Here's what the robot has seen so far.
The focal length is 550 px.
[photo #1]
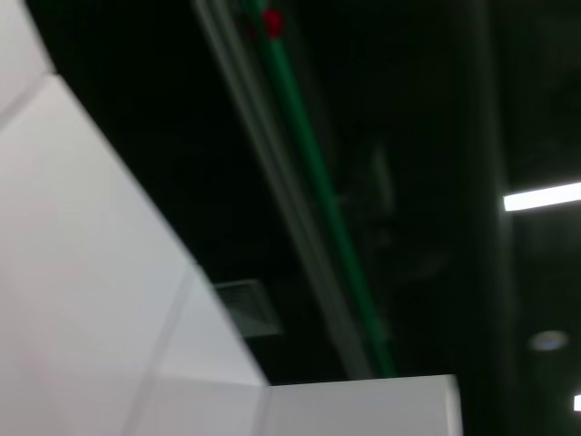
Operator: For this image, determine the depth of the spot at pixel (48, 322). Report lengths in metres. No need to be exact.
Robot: 0.7 meters.
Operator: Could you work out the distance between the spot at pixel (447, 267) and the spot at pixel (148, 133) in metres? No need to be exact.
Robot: roughly 1.8 meters
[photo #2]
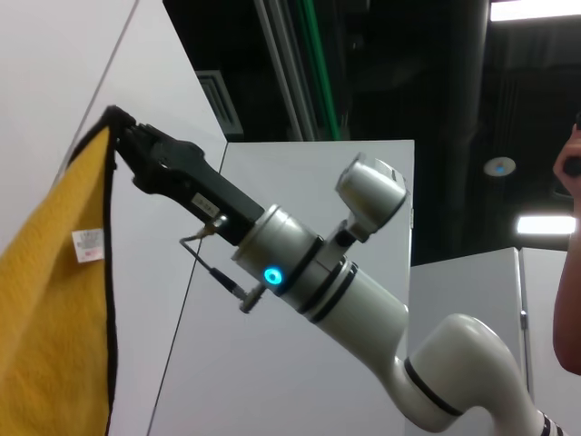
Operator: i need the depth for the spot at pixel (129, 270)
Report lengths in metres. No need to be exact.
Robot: The spot at pixel (129, 270) sits about 0.8 meters away.
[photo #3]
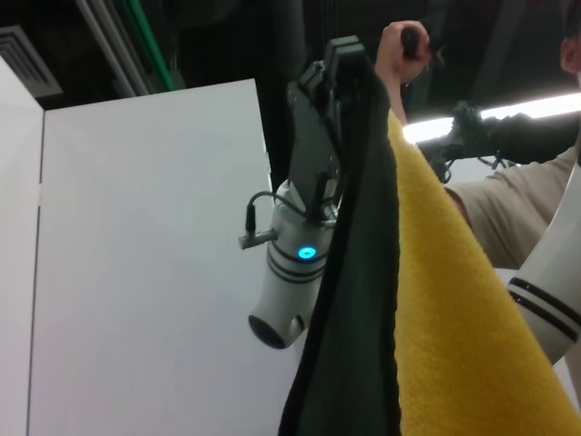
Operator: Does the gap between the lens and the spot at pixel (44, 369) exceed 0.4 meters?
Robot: yes
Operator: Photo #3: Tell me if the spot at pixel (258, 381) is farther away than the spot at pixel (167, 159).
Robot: no
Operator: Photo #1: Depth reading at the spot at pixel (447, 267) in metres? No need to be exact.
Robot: The camera is 3.1 meters from the spot at pixel (447, 267).
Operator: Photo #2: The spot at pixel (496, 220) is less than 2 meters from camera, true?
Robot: no
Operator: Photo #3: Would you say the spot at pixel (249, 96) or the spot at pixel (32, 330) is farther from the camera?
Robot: The more distant is the spot at pixel (249, 96).
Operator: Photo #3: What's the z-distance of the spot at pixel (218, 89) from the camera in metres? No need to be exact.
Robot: About 1.1 meters from the camera.
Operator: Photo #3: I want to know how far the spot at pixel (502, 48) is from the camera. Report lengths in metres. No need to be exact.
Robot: Estimated at 3.7 meters.
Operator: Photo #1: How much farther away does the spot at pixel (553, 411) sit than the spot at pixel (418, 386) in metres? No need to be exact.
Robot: 3.0 meters farther.
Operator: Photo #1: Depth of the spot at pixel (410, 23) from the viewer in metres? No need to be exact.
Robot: Around 2.2 meters.
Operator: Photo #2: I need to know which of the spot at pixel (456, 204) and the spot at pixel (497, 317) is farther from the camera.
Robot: It would be the spot at pixel (456, 204).
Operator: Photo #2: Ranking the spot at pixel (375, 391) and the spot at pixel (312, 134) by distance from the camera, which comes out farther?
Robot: Probably the spot at pixel (312, 134).
